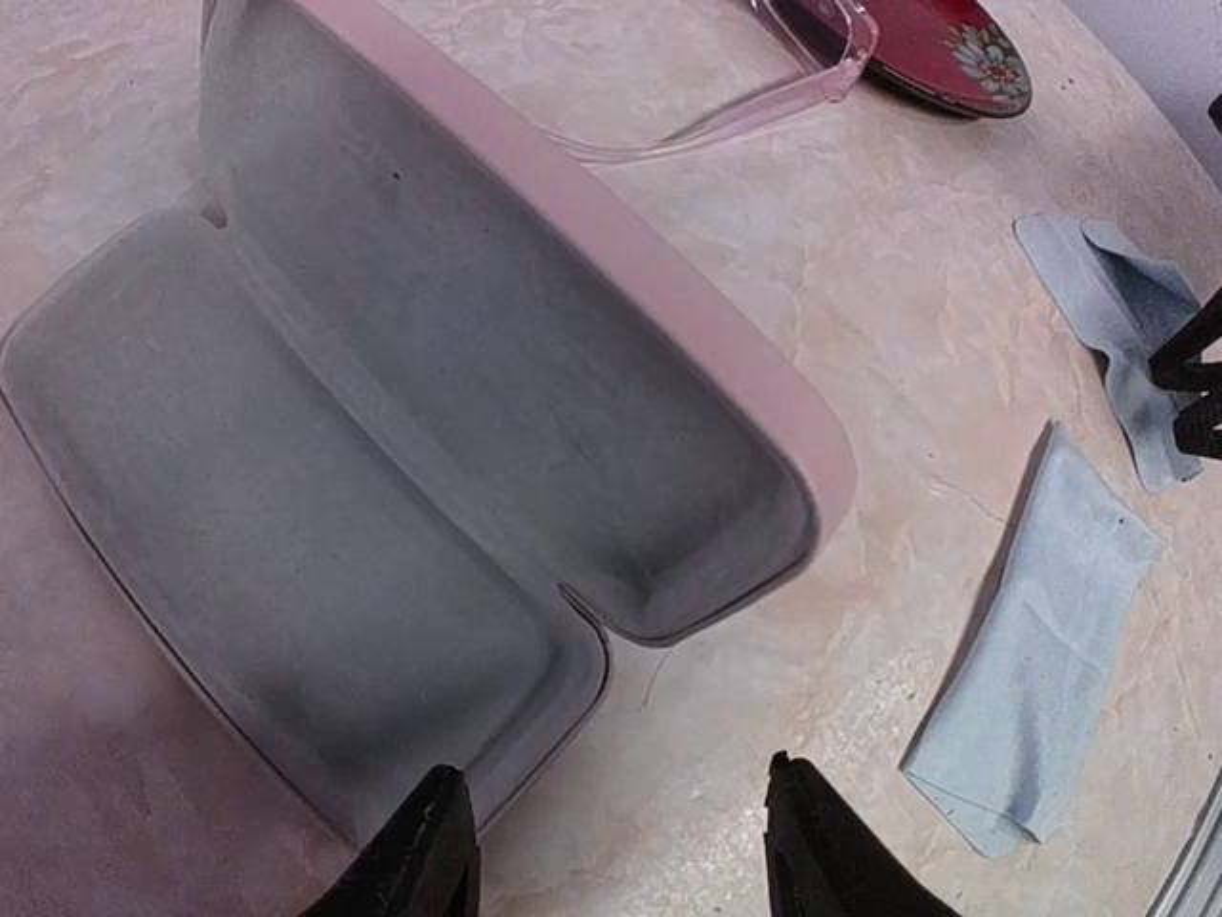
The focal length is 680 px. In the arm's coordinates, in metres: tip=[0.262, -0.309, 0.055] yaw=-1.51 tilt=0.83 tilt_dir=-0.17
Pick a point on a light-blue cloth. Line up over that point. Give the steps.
Light-blue cloth: pixel (999, 753)
Spot straight below the gripper: (567, 763)
Offset right in the image ≈ 0.126 m
Offset up in the image ≈ -0.013 m
Image right, in the arm's axes = (cos(yaw), sin(yaw)) = (cos(-1.51), sin(-1.51)) = (0.061, -0.998)
Image up, in the arm's axes = (-sin(yaw), cos(yaw)) = (0.998, 0.061)
Move = offset right · image right + offset up · image up = 0.126 · (0.061, -0.998) + (-0.013) · (0.998, 0.061) = (-0.005, -0.127) m
New position = tip + move = (0.262, -0.309) + (-0.005, -0.127) = (0.257, -0.436) m
Distance to move = √((-0.005)² + (-0.127)²) = 0.127 m
Lined up before moving (within 0.02 m)? 0.127 ≥ 0.02, so no
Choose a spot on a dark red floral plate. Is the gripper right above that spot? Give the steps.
Dark red floral plate: pixel (944, 52)
Spot straight below the gripper: (567, 763)
Offset right in the image ≈ 0.179 m
Offset up in the image ≈ 0.290 m
Image right, in the arm's axes = (cos(yaw), sin(yaw)) = (cos(-1.51), sin(-1.51)) = (0.061, -0.998)
Image up, in the arm's axes = (-sin(yaw), cos(yaw)) = (0.998, 0.061)
Move = offset right · image right + offset up · image up = 0.179 · (0.061, -0.998) + 0.290 · (0.998, 0.061) = (0.300, -0.161) m
New position = tip + move = (0.262, -0.309) + (0.300, -0.161) = (0.562, -0.470) m
Distance to move = √(0.300² + (-0.161)²) = 0.340 m
Lined up (within 0.02 m)? 0.340 ≥ 0.02, so no
